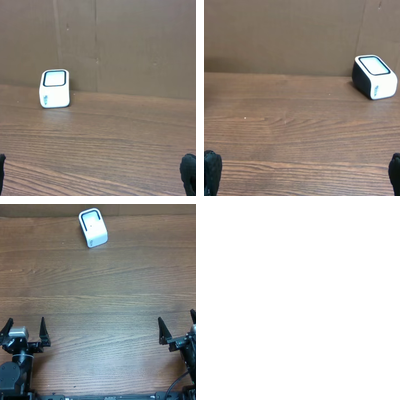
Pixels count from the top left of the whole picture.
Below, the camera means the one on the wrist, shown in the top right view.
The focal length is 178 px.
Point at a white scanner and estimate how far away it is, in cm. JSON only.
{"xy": [375, 77], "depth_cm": 46.8}
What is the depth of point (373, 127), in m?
0.39
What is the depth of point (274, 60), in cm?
62.1
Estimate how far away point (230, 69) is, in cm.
64.8
